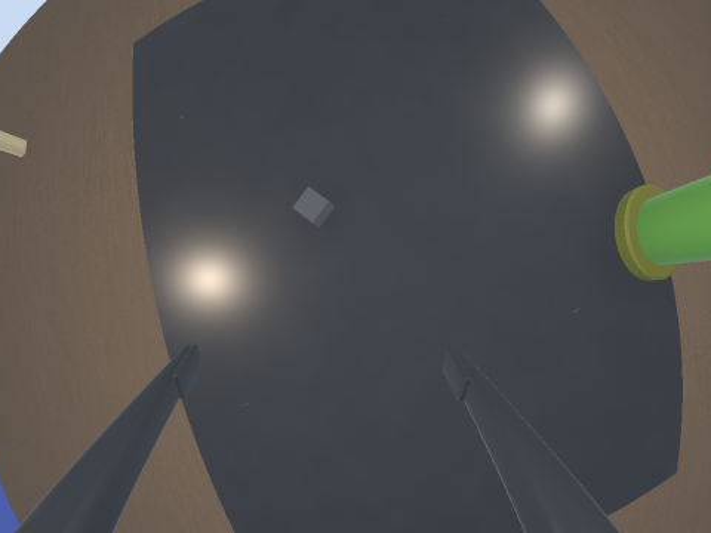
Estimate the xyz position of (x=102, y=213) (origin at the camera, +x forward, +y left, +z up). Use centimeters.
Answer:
(142.7, 134.5, 28.8)

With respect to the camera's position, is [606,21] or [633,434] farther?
[606,21]

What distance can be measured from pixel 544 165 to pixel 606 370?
19.9 centimetres

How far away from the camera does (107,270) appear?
1.399 metres

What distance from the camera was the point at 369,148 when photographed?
287 mm

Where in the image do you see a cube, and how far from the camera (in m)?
(313, 206), 0.267 m

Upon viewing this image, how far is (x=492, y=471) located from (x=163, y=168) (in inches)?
17.94

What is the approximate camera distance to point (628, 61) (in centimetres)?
111.1

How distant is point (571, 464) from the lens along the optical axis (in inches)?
9.57

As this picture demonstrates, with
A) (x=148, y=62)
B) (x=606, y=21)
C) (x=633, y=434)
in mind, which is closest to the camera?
(x=633, y=434)

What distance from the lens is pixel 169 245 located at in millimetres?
308

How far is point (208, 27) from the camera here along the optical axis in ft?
1.063

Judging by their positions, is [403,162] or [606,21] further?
[606,21]

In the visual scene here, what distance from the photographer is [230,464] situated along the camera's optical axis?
0.286m

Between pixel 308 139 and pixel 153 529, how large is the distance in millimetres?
2249

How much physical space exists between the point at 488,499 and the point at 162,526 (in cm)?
203.3

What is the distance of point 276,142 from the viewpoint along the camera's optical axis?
0.299 meters

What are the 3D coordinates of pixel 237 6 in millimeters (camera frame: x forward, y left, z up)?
(320, 140, 335)
